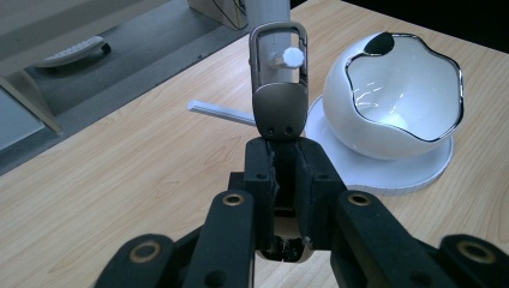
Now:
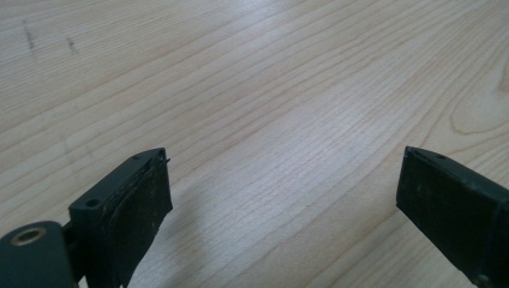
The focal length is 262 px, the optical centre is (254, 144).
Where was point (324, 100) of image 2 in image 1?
out of view
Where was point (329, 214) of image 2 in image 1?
out of view
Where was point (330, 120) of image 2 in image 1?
out of view
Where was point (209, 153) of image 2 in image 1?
out of view
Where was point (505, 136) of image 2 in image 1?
out of view
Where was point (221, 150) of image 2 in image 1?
out of view
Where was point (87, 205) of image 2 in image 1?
on the gripper
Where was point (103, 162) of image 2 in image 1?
out of view
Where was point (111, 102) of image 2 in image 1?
out of view
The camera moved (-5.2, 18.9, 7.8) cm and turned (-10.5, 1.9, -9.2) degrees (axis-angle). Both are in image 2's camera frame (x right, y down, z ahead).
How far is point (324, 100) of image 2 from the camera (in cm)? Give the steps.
Match in image 1: out of view, so can't triangulate
Estimated depth: about 13.9 cm
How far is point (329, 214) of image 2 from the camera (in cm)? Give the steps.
Match in image 1: out of view, so can't triangulate
Estimated depth: about 11.1 cm
